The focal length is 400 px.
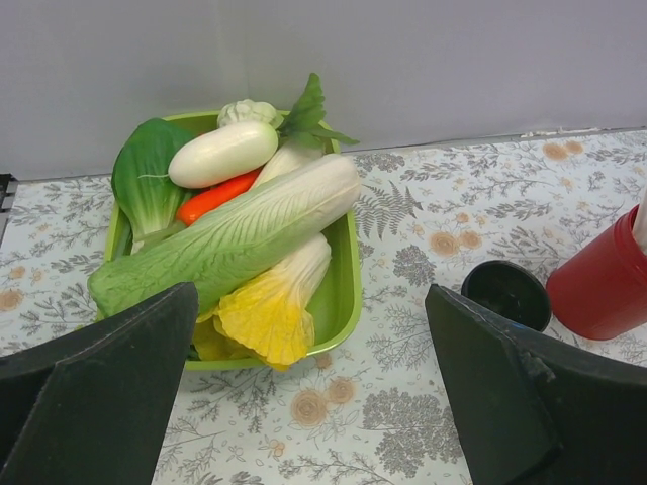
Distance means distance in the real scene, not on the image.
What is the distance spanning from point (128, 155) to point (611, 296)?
22.14 inches

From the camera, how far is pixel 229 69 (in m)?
0.506

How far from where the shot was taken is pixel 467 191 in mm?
611

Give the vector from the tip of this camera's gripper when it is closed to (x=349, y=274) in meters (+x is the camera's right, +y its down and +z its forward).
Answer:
(0.040, 0.014, 0.302)

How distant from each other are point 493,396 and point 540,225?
57.3 cm

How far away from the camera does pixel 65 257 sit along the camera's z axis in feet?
1.715

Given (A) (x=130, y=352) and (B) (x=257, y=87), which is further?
(B) (x=257, y=87)

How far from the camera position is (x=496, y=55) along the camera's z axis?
55.0 centimetres

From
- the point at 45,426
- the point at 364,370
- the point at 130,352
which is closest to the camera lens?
the point at 45,426

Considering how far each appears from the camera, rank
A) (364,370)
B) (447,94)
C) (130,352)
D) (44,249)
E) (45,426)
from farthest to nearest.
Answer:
1. (447,94)
2. (44,249)
3. (364,370)
4. (130,352)
5. (45,426)

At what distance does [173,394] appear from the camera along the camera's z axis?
0.128 m

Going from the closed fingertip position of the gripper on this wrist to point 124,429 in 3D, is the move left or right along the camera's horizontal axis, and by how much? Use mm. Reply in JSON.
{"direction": "left", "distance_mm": 45}

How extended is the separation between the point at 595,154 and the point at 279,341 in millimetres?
646

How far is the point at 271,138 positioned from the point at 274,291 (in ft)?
0.613

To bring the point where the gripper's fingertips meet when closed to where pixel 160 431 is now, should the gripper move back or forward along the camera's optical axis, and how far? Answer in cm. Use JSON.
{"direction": "back", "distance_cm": 3.1}

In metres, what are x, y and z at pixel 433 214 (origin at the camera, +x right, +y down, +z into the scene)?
(0.174, -0.046, 0.586)

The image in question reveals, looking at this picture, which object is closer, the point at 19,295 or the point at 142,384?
the point at 142,384

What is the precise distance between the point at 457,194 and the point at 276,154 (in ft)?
0.974

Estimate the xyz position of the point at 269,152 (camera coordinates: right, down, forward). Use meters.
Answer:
(-0.054, -0.111, 0.468)

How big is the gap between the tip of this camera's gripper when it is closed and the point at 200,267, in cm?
23.0

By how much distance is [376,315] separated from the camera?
50.0cm

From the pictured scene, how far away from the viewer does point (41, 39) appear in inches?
17.27

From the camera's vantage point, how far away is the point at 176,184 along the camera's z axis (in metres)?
0.453

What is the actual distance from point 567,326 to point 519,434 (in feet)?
1.661

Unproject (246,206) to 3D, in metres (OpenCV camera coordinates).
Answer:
(-0.067, -0.038, 0.383)

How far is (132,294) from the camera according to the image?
33.4 centimetres
